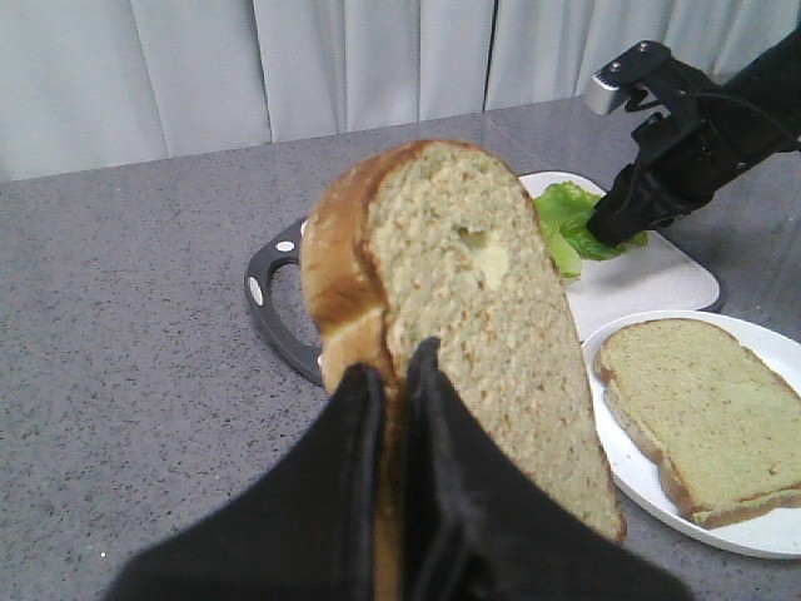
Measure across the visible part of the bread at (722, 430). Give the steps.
Real span ≈ 13.6 cm
Edges: (649, 322), (774, 506)
Apparent span = √((774 - 649)² + (506 - 322)²) = 222 px
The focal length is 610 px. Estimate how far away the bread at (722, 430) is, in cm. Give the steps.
Depth = focal length × real span / apparent span = 610 × 13.6 / 222 = 37.4 cm
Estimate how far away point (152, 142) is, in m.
0.671
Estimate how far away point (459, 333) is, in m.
0.141
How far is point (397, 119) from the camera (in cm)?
77.0
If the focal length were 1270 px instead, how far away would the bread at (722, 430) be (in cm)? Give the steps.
Depth = focal length × real span / apparent span = 1270 × 13.6 / 222 = 77.8 cm
